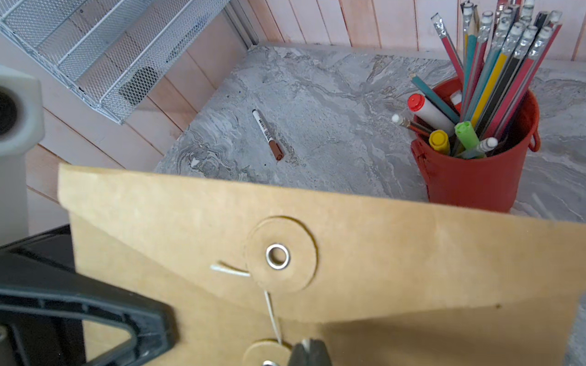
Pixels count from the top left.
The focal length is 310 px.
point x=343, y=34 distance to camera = 600 mm
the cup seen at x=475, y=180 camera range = 260 mm
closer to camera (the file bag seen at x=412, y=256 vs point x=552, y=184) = The file bag seen at x=412, y=256
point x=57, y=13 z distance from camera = 479 mm
